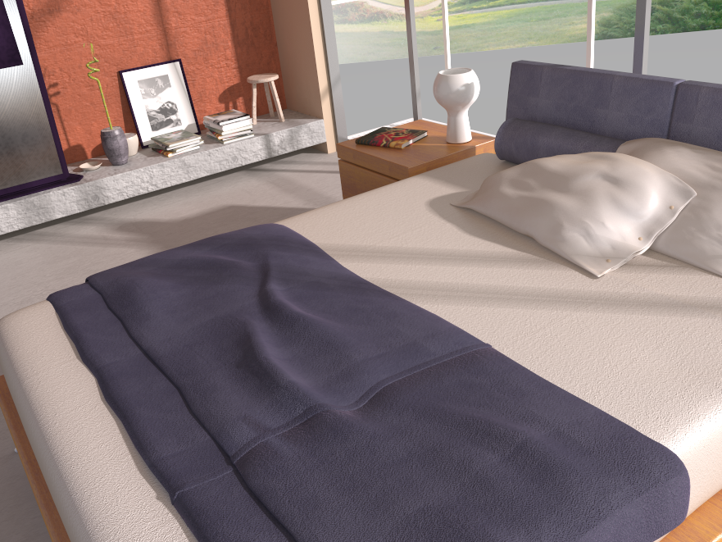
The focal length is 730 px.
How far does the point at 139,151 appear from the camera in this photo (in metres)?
5.24

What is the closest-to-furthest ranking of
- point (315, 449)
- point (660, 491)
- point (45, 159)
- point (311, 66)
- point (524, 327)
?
point (660, 491), point (315, 449), point (524, 327), point (45, 159), point (311, 66)

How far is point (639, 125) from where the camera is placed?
9.09 feet

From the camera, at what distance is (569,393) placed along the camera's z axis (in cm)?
169

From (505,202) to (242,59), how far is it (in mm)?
3628

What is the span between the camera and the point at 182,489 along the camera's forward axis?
1.51m

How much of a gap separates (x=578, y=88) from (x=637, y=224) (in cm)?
91

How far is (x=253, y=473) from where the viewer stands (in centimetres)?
152

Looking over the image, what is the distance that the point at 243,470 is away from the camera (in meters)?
1.54

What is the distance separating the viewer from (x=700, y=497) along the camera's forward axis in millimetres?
1617

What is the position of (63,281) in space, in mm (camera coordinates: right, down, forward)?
(-1627, 58, 3990)

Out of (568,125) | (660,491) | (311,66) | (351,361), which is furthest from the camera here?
(311,66)

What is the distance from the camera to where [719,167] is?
231cm

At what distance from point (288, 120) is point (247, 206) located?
1.13 meters

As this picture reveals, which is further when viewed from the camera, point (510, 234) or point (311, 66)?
point (311, 66)

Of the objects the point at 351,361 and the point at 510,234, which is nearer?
the point at 351,361

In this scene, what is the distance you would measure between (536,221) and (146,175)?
10.6 feet

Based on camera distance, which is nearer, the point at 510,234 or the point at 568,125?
the point at 510,234

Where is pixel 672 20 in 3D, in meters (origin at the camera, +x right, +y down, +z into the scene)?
(8.83, -7.11, 20.55)

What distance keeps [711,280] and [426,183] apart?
1310mm

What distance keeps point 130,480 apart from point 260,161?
4.25 m

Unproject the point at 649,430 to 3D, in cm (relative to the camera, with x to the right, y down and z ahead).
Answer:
(62, 34, 155)

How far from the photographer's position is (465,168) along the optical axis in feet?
10.5
